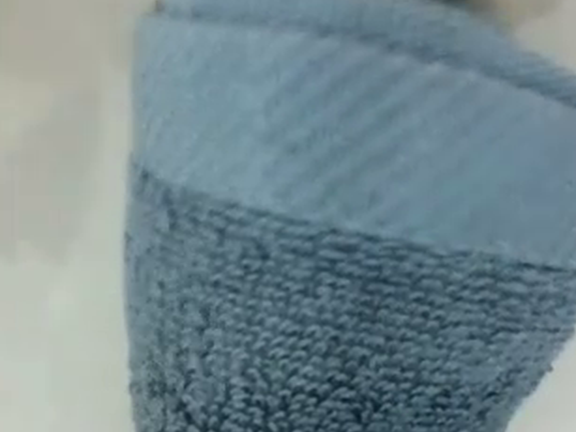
- distance camera the point at 119,222
Reply in plain English.
- Depth: 17.1 cm.
- What's the 3D distance the dark grey towel seen at 357,352 to the point at 541,102? Reply in plain English.
- 3.8 cm or so.
- How far are the point at 486,168 and the point at 121,98 from each other? Reply in plain English.
- 11.0 cm
- What depth does the camera see the point at 227,8 at? Reply in plain English.
- About 8.3 cm from the camera.
- Which one is deeper in the image, the point at 121,98 or the point at 284,53? Reply in plain English.
- The point at 121,98 is deeper.
- Give me the range from the camera to the dark grey towel seen at 357,352. Reply in plain English.
- The dark grey towel seen at 357,352 sits about 8.1 cm away.
